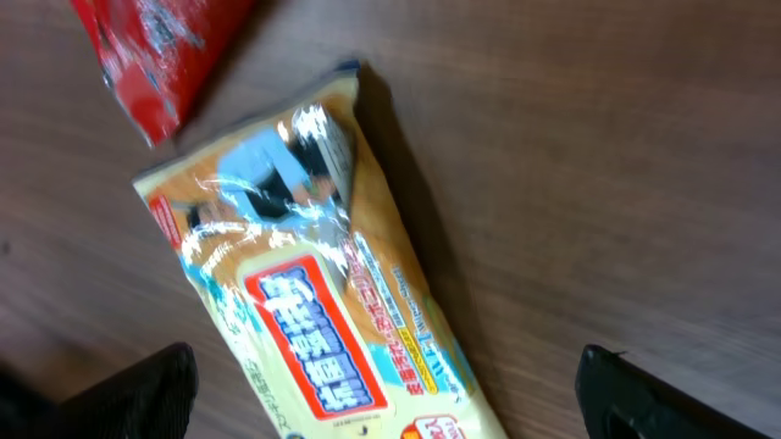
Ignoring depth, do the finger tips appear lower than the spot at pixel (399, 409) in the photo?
No.
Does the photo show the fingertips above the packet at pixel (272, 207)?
No.
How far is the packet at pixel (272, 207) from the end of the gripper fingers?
Approx. 0.099 meters.
